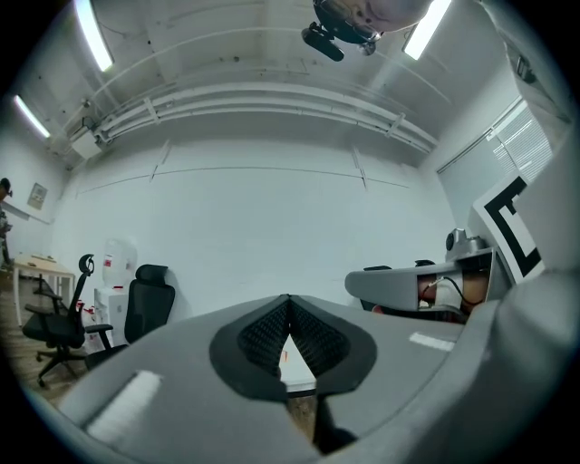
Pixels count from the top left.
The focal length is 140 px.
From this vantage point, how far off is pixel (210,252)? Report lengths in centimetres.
Approximately 103.8 centimetres.

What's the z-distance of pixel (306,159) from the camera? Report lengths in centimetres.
Somewhere near 145.4 centimetres.

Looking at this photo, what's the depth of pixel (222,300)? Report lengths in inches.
It's 37.1 inches away.

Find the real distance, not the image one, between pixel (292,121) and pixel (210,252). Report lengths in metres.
Just about 1.973 metres.

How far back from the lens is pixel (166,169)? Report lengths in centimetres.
About 120.0 centimetres.

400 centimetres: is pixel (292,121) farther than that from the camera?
no

